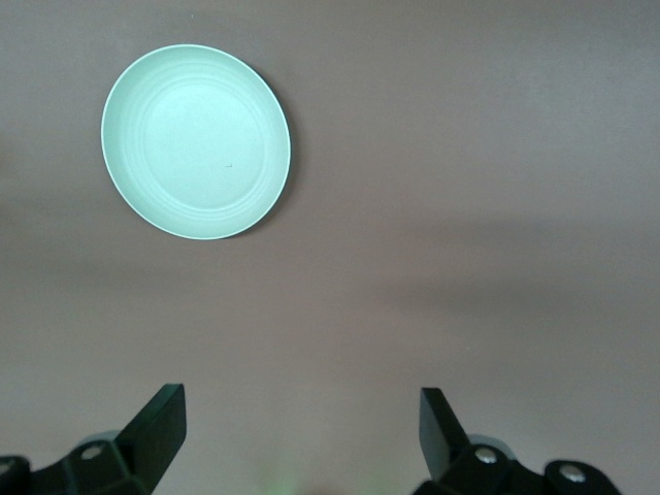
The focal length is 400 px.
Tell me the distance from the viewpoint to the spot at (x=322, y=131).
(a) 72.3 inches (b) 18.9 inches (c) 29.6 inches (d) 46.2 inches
b
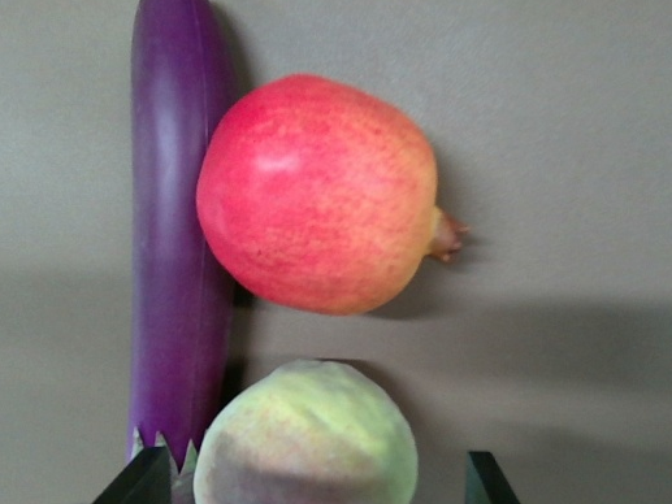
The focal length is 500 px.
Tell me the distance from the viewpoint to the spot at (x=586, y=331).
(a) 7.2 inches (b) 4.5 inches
a
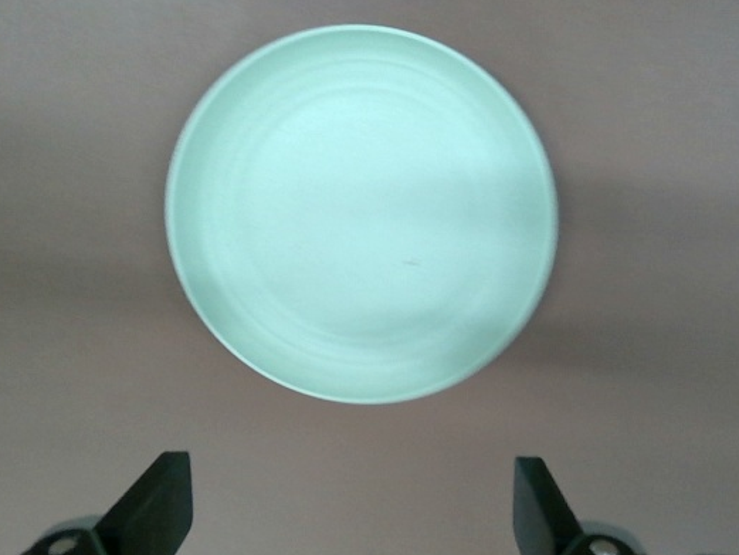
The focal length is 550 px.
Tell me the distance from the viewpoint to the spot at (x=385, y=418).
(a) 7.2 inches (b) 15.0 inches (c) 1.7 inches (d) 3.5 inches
b
